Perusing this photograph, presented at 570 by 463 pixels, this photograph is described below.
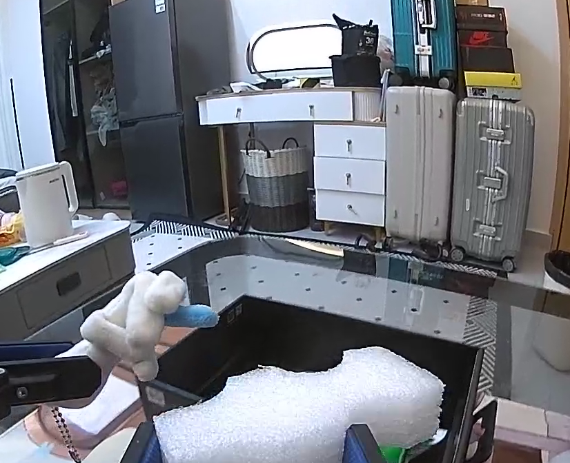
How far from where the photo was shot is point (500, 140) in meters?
1.569

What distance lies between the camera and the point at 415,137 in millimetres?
1759

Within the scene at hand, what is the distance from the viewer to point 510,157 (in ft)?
5.138

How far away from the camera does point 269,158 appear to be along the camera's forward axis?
2.080 metres

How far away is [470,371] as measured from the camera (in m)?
0.233

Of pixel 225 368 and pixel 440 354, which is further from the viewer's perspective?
pixel 225 368

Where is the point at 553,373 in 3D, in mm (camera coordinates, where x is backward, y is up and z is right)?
(-341, -122, 270)

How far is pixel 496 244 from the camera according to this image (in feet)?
5.526

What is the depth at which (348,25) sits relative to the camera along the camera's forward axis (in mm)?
1810

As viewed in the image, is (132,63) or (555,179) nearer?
(555,179)

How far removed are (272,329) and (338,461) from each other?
197 mm

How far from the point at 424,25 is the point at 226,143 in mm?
1285

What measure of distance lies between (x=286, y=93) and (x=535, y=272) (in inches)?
55.20

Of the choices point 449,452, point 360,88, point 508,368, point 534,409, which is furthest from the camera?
point 360,88

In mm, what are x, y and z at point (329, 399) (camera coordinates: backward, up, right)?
(-119, -50, 14)

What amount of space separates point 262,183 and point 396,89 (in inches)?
32.46

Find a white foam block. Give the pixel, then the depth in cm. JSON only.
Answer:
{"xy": [295, 421], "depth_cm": 11.0}

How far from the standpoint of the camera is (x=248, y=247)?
0.690m
